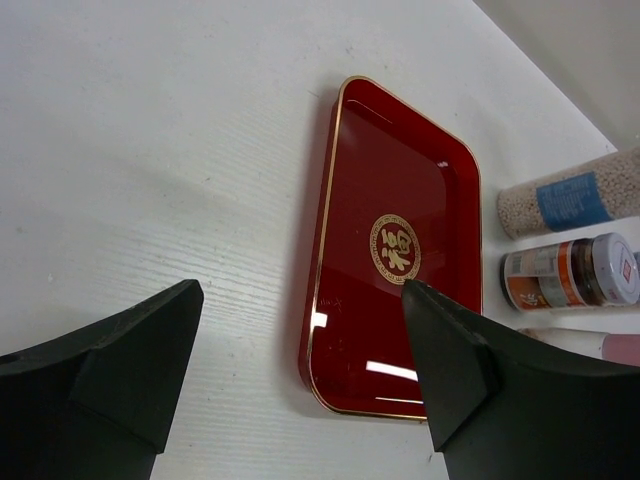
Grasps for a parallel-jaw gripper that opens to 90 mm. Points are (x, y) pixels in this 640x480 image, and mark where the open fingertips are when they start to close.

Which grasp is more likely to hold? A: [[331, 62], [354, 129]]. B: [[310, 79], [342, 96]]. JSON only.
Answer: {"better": "A", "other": "finger_hits_object"}

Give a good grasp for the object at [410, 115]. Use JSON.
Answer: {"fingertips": [[301, 178], [336, 191]]}

